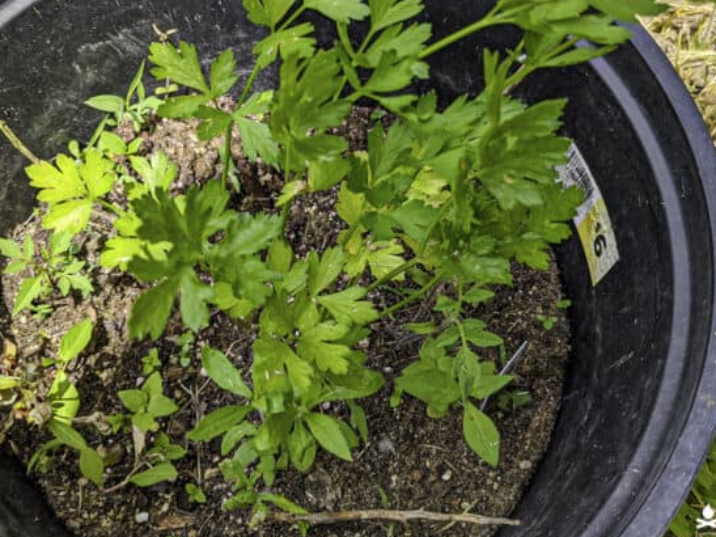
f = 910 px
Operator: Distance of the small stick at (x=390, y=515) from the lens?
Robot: Roughly 38.9 centimetres from the viewpoint.
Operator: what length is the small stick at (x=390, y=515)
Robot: I make the small stick at (x=390, y=515) about 10.6 centimetres.
